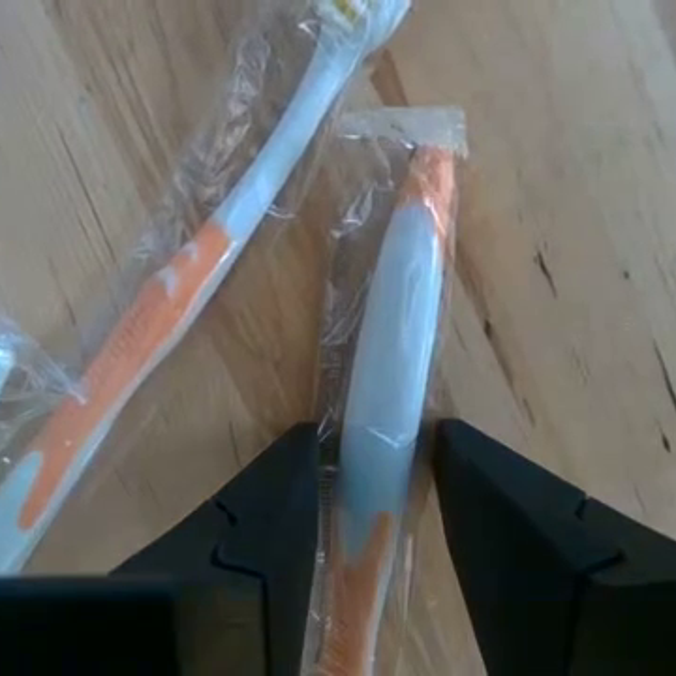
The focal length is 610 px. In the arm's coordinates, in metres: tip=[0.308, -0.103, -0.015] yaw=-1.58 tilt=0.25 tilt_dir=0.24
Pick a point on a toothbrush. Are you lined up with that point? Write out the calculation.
Toothbrush: pixel (399, 331)
Going straight down, the gripper lands at: (387, 441)
Offset right in the image ≈ 0.002 m
Offset up in the image ≈ 0.021 m
Image right, in the arm's axes = (cos(yaw), sin(yaw)) = (cos(-1.58), sin(-1.58)) = (-0.009, -1.000)
Image up, in the arm's axes = (-sin(yaw), cos(yaw)) = (1.000, -0.009)
Move = offset right × image right + offset up × image up = 0.002 × (-0.009, -1.000) + 0.021 × (1.000, -0.009) = (0.021, -0.002) m
New position = tip + move = (0.308, -0.103) + (0.021, -0.002) = (0.329, -0.105) m
Distance to move = √(0.021² + (-0.002)²) = 0.021 m
Lined up (within 0.02 m)? 0.021 ≥ 0.02, so no
